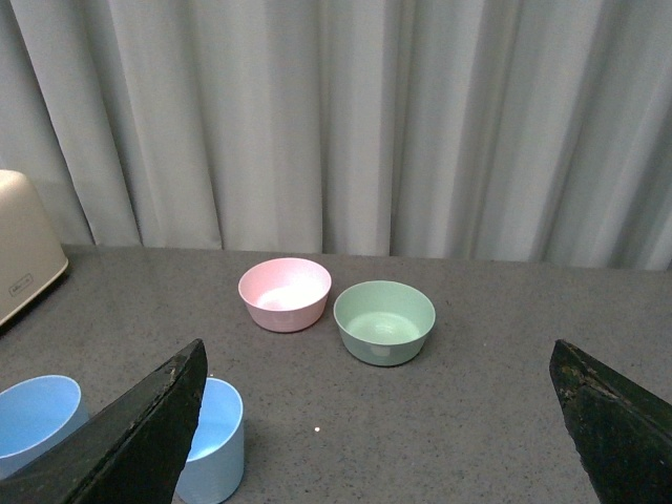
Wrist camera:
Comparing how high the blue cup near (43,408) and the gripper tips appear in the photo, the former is lower.
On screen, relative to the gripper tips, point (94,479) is lower.
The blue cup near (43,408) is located 0.382 metres from the end effector's fingertips.
